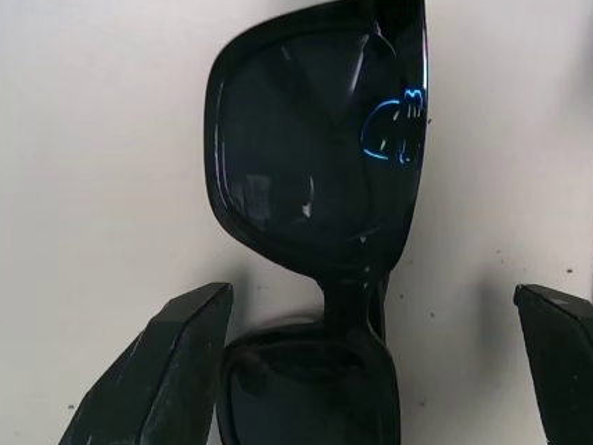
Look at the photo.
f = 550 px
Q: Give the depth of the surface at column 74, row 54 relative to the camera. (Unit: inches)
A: Approx. 5.1 in.
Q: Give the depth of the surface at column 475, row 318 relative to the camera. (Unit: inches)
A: Approx. 6.2 in.
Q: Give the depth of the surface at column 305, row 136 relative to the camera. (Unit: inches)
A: Approx. 4.8 in.
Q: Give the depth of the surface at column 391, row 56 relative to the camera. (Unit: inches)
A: Approx. 4.6 in.
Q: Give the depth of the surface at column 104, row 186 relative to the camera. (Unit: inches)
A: Approx. 5.4 in.
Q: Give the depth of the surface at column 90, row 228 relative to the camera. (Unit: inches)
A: Approx. 5.5 in.
